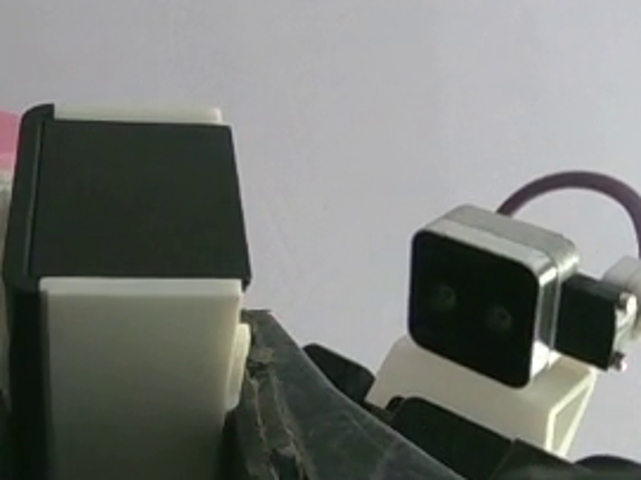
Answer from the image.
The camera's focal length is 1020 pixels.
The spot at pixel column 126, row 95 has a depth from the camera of 88.0 cm.
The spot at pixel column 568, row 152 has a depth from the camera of 95.8 cm.
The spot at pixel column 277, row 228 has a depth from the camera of 89.7 cm.
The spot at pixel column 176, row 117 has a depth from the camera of 10.7 cm.
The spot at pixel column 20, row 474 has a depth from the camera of 10.1 cm.
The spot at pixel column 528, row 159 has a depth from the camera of 94.9 cm.
